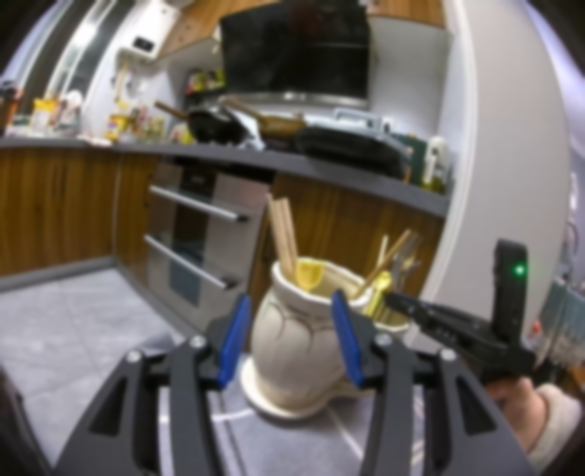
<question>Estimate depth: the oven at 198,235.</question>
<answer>0.723 meters</answer>
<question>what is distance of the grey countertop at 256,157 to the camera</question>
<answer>0.563 meters</answer>
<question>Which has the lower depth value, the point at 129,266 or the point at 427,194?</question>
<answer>The point at 427,194</answer>
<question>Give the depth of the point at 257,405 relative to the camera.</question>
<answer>0.174 meters</answer>
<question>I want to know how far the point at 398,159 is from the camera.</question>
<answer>0.479 meters</answer>
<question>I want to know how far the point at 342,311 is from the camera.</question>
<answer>0.099 meters</answer>
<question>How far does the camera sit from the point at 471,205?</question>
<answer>0.302 meters</answer>
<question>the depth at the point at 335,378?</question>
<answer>0.172 meters</answer>
